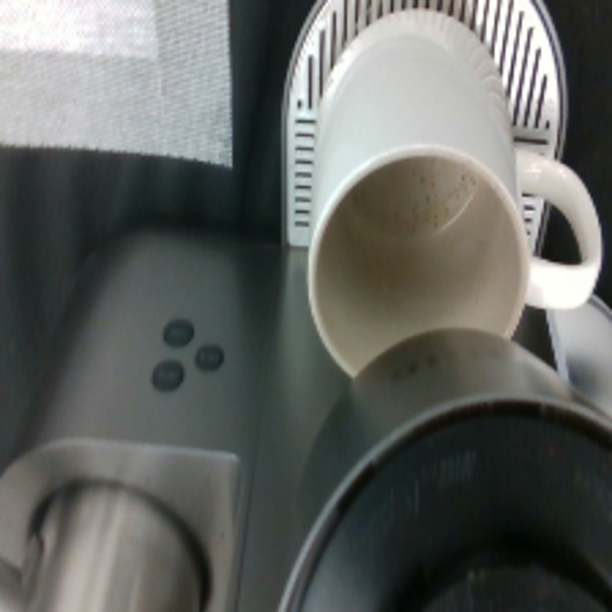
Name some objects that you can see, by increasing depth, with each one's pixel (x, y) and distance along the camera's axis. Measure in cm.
- metal drip tray: [520, 36]; 33.4 cm
- white mug: [416, 228]; 37.5 cm
- white cloth: [148, 77]; 38.7 cm

